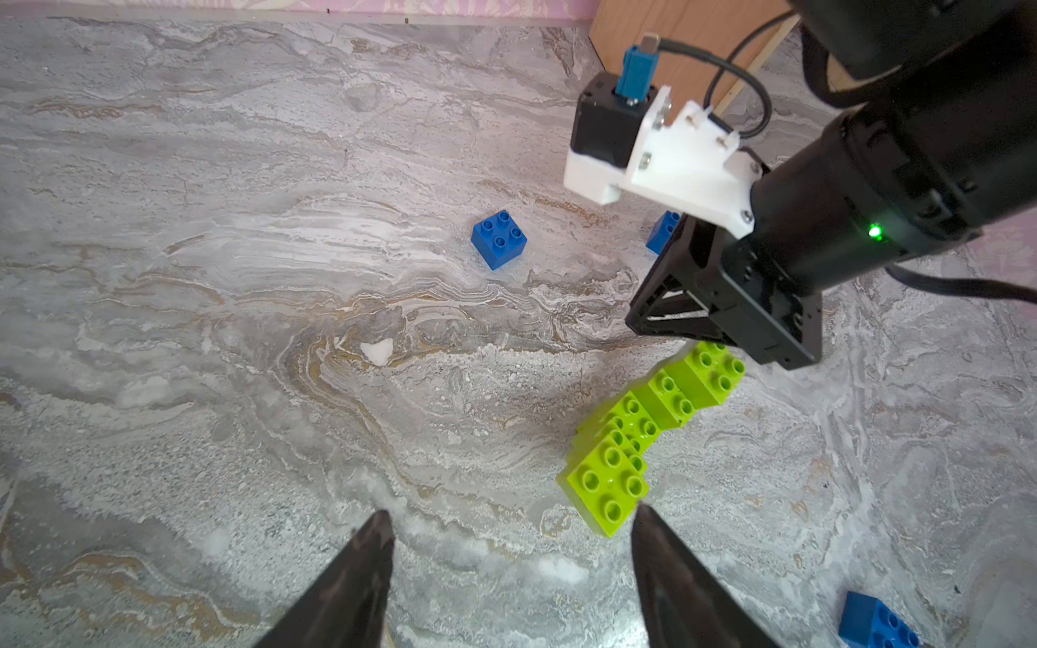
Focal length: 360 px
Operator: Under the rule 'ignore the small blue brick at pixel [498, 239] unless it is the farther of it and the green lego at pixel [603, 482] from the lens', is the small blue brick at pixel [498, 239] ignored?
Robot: no
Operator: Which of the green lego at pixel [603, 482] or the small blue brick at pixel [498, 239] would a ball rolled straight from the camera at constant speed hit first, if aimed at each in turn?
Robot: the green lego
